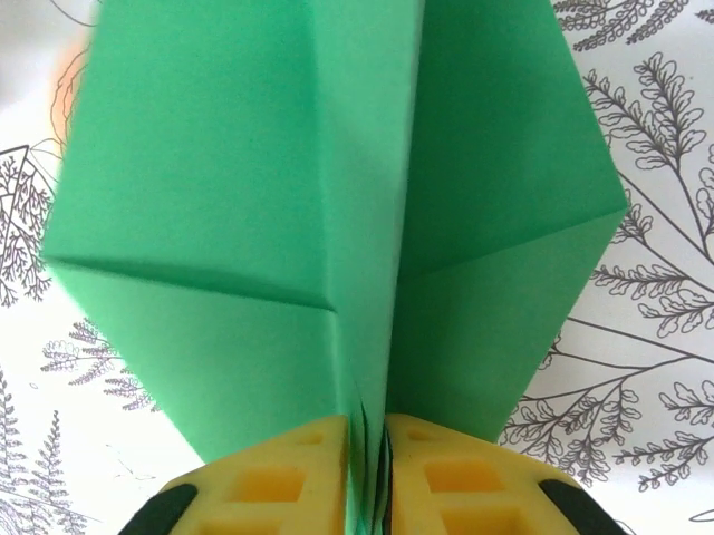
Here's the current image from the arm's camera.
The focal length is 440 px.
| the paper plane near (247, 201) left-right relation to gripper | left |
